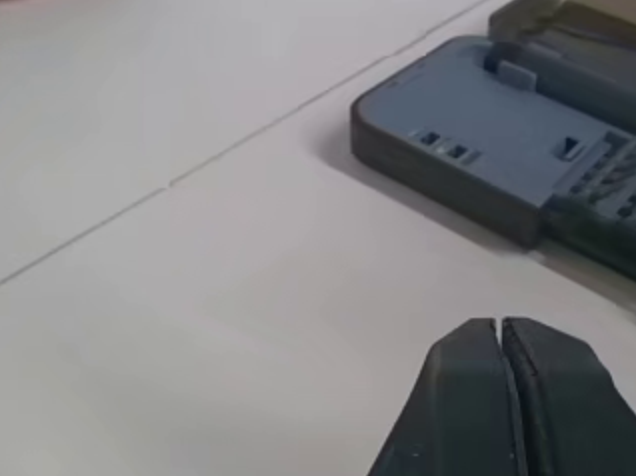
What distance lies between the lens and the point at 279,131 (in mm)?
269

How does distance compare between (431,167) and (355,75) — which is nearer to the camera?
(431,167)

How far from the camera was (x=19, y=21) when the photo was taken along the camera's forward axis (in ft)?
1.058

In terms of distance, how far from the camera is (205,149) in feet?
0.855

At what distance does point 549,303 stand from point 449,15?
163 millimetres

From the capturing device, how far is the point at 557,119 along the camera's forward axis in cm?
25.3

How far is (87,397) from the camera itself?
0.617 feet

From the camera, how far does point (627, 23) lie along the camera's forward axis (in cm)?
32.0

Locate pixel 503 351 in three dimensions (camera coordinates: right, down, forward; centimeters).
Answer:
(1.9, 1.2, 8.1)

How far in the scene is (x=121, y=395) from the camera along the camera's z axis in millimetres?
188

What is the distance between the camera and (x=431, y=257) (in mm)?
224

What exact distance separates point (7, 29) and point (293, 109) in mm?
120

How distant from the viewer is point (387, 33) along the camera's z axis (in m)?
0.317

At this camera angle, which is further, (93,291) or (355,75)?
(355,75)

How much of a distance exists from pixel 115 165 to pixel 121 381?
85mm

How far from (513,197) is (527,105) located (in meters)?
0.049

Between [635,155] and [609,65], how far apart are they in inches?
2.77

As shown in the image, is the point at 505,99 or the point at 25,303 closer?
the point at 25,303

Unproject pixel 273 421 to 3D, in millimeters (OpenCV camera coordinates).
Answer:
(-10, 42, 181)

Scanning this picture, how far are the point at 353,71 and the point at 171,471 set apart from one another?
6.83 inches

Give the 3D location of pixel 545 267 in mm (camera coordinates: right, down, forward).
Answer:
(65, 8, 220)
